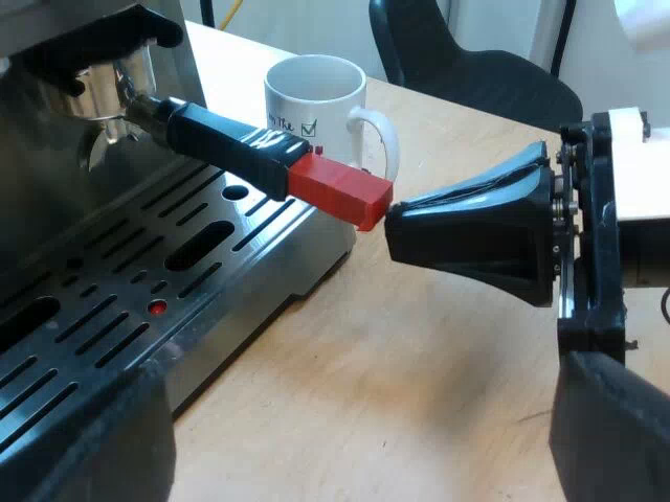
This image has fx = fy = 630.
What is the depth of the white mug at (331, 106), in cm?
50.2
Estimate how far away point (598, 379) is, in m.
0.102
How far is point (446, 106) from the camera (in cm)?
67.1
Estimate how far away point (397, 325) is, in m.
0.439
